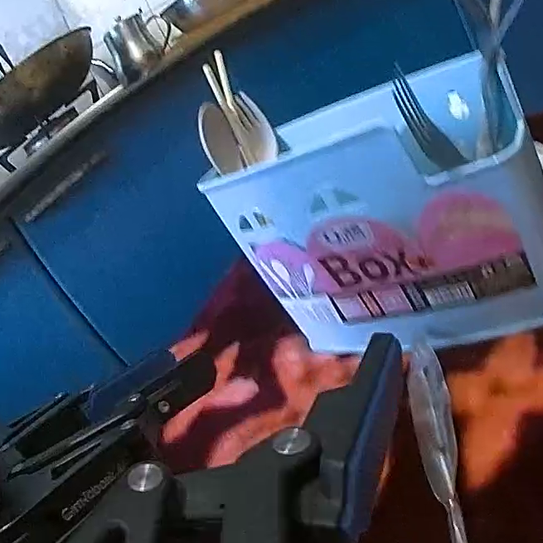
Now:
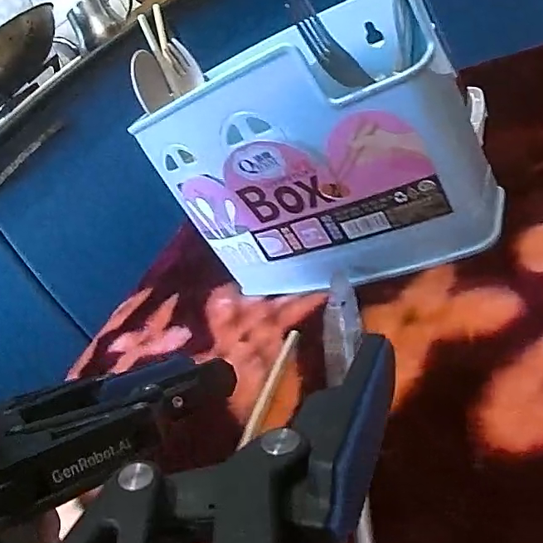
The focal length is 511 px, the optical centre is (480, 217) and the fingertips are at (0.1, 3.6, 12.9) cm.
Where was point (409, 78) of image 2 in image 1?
[504, 161]
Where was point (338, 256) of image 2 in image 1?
[418, 321]
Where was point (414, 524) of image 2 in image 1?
out of view
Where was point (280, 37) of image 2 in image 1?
[369, 110]
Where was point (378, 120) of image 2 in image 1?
[470, 200]
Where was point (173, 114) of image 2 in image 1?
[252, 180]
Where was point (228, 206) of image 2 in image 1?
[306, 270]
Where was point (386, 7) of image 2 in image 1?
[474, 80]
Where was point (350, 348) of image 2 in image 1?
[436, 413]
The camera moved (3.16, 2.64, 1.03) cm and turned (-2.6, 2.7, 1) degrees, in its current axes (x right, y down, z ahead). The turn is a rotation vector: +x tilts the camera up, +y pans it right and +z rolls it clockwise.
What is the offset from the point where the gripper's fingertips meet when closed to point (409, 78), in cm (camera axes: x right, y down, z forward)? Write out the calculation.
Match in image 1: (504, 161)
Lens distortion: small
With the camera's turn undone = (504, 161) rotated by (2.6, -2.7, -1) degrees = (479, 137)
Disparity in x = 479 - 409 = 70 px
Pixels from centre = 479 - 480 = -1 px
Depth = (focal length * move right - pixels from centre * move ahead) / disparity = (511 * 3.16 - (-1) * 1.03) / 70 = (1614.76 - (-1.03)) / 70 = 1615.79 / 70 = 23.1 cm
Right of the camera ~ -3.3 cm
Down from the camera ~ -6.5 cm
From the fingertips = (right, down, depth) - fingertips = (-3.3, -6.5, 23.1) - (0.1, 3.6, 12.9) = (-3.4, -10.1, 10.2) cm
Between the fingers? no
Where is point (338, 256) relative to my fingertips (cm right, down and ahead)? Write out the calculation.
Match in image 1: (418, 321)
Lens distortion: small
With the camera's turn undone = (418, 321) rotated by (2.6, -2.7, -1) degrees = (396, 299)
Disparity in x = 396 - 338 = 58 px
Pixels from centre = 396 - 480 = -84 px
Depth = (focal length * move right - pixels from centre * move ahead) / disparity = (511 * 3.16 - (-84) * 1.03) / 58 = (1614.76 - (-86.52)) / 58 = 1701.28 / 58 = 29.3 cm
Right of the camera ~ -8.4 cm
Down from the camera ~ 2.3 cm
From the fingertips = (right, down, depth) - fingertips = (-8.4, 2.3, 29.3) - (0.1, 3.6, 12.9) = (-8.5, -1.3, 16.4) cm
Between the fingers? no
